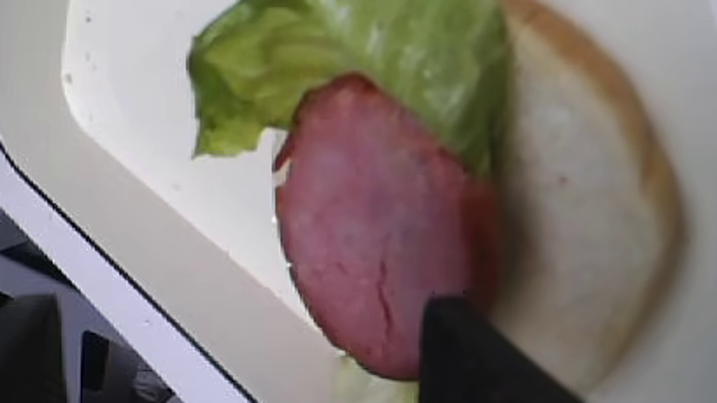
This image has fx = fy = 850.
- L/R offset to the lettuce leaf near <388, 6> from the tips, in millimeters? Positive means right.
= 25
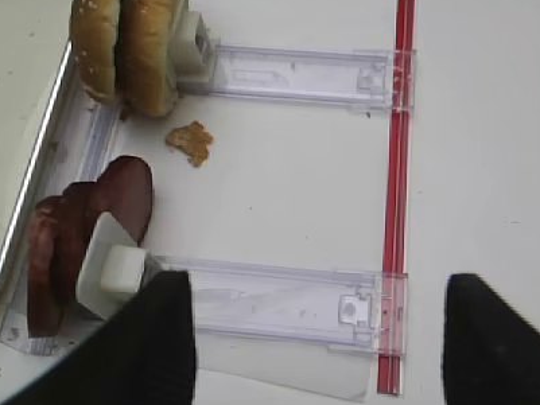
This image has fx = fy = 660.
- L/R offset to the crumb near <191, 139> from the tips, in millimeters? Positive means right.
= -69
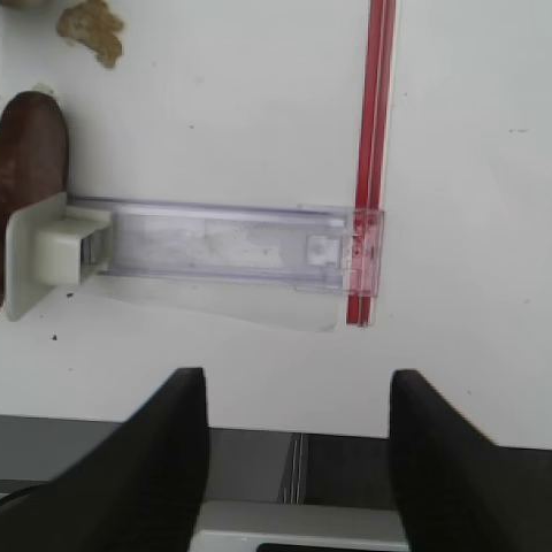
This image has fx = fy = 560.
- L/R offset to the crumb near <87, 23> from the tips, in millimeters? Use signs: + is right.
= -82
